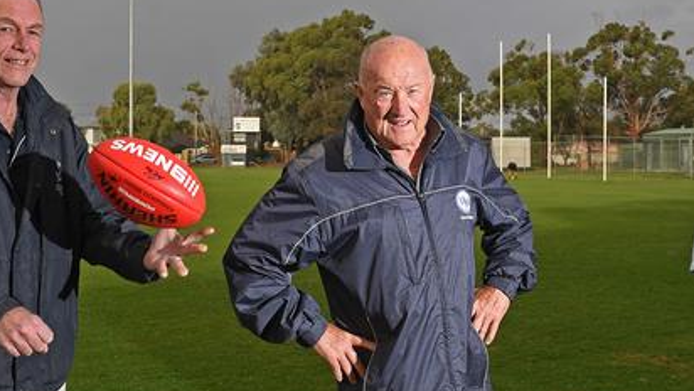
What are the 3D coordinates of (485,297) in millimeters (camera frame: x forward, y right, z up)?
(3672, 450, -330)

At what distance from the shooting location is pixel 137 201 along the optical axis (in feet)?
13.2

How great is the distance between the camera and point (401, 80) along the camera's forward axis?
11.3ft

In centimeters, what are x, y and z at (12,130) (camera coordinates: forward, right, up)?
(386, -111, 21)

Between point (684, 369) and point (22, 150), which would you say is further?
point (684, 369)

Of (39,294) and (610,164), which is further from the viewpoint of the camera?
(610,164)

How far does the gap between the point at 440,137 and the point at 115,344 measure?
7.18 m

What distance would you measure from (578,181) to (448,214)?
173 feet

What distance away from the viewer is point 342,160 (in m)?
3.49

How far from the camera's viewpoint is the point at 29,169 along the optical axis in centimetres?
381

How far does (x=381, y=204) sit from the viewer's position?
346 centimetres

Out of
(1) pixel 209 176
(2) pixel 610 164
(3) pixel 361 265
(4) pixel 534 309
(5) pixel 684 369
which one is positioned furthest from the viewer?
(2) pixel 610 164

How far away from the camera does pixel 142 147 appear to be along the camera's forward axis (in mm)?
4117

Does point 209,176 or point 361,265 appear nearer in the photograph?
point 361,265

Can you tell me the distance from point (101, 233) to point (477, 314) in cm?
136

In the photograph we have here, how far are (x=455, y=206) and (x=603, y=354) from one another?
6277 millimetres

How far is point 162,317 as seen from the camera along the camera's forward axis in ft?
38.4

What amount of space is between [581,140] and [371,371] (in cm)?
7417

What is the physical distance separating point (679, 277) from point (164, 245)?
11747 mm

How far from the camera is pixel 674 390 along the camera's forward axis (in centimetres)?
801

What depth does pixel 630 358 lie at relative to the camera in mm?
9244

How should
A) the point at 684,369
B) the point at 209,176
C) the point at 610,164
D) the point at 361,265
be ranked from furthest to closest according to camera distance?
the point at 610,164 → the point at 209,176 → the point at 684,369 → the point at 361,265

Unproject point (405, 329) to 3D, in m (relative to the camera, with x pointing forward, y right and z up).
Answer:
(3.46, 0.18, -0.41)
